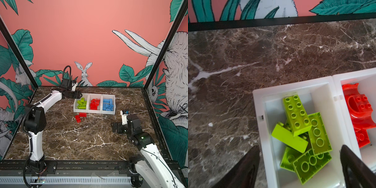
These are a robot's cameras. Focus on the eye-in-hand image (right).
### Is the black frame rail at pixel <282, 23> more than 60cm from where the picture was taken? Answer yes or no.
No.

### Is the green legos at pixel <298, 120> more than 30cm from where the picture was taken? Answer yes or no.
No.

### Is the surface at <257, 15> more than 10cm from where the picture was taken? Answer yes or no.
Yes.

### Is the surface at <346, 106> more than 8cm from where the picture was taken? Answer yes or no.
Yes.

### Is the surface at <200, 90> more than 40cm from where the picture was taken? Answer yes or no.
No.

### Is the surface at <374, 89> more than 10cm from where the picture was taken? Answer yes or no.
Yes.

